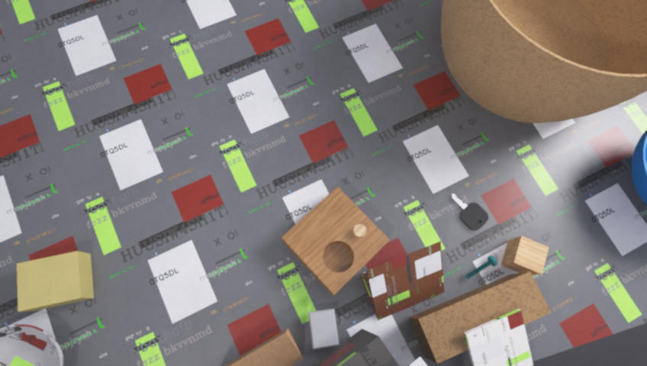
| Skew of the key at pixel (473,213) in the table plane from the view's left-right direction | 48 deg |
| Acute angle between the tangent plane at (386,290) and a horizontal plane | 48 deg |
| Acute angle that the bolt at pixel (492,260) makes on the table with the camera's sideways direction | 30 deg |
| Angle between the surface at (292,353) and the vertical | 28 deg |
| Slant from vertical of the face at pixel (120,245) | 90 deg |
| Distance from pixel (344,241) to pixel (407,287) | 77 mm |
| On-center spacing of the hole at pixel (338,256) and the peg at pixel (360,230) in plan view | 33 mm |
